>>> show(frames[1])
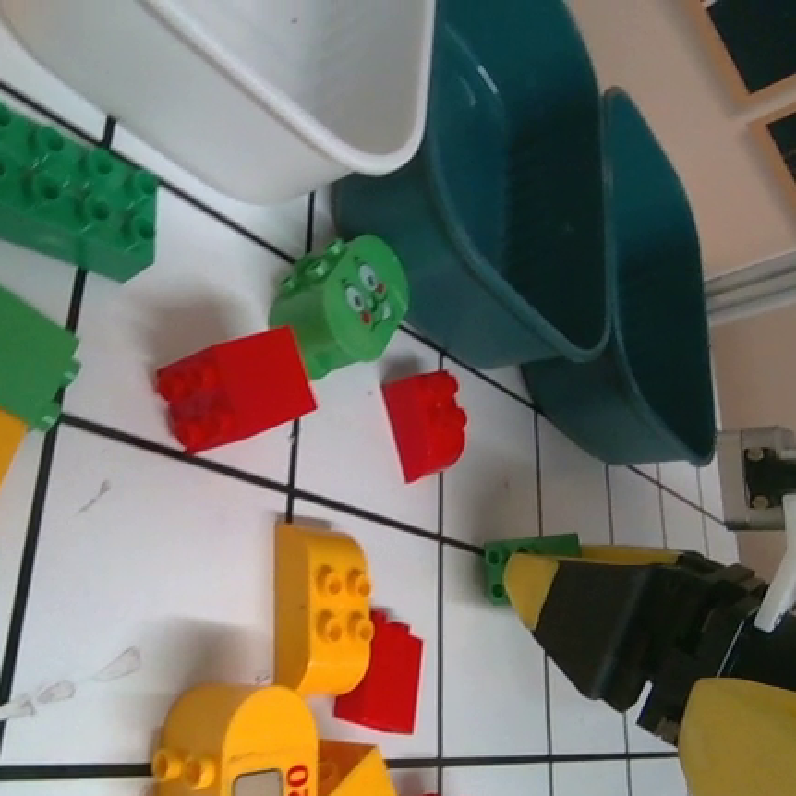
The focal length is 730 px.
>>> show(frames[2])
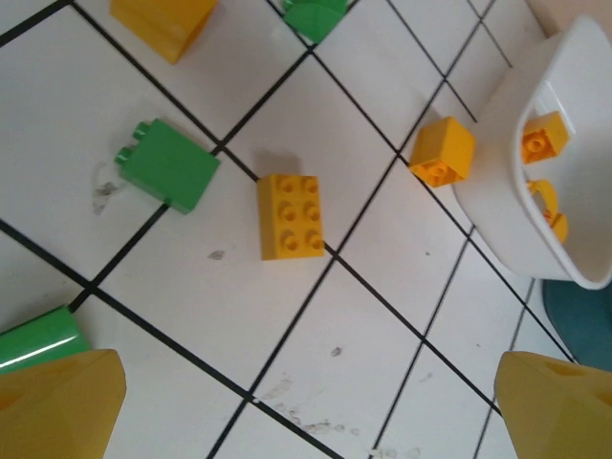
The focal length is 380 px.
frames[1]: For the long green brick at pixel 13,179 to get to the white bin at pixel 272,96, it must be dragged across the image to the right.
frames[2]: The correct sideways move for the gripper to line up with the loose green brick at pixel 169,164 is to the left.
